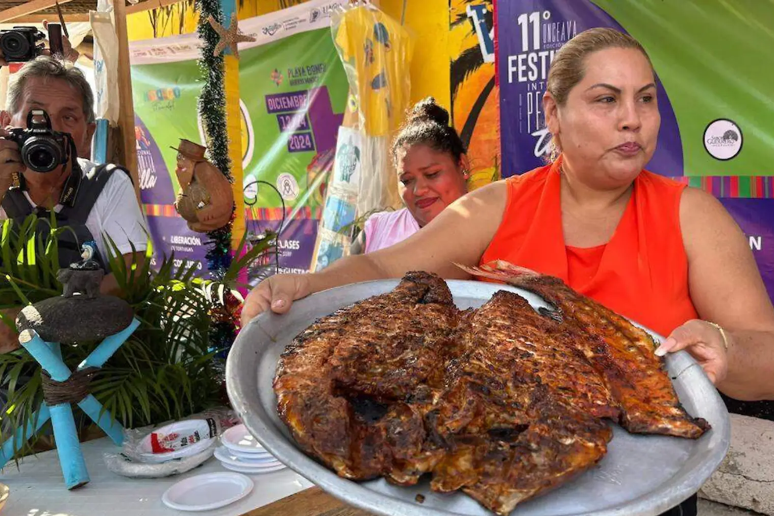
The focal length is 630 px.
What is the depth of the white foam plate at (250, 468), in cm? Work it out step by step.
Edge pixels: (227, 469), (287, 467)
Real size ≈ 21.4 cm
Size in the image = √((287 - 227)² + (469 - 467)²) = 60 px
Depth = focal length · real size / size in the image = 630 · 21.4 / 60 = 224.7 cm
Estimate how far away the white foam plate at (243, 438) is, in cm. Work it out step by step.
Edge pixels: (239, 424), (266, 455)
Real size ≈ 15.5 cm
Size in the image = √((266 - 239)² + (455 - 424)²) = 41 px
Depth = focal length · real size / size in the image = 630 · 15.5 / 41 = 238.2 cm
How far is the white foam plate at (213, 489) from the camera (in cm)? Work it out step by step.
Edge pixels: (161, 500), (254, 483)
Real size ≈ 31.6 cm
Size in the image = √((254 - 161)² + (500 - 483)²) = 95 px
Depth = focal length · real size / size in the image = 630 · 31.6 / 95 = 209.6 cm
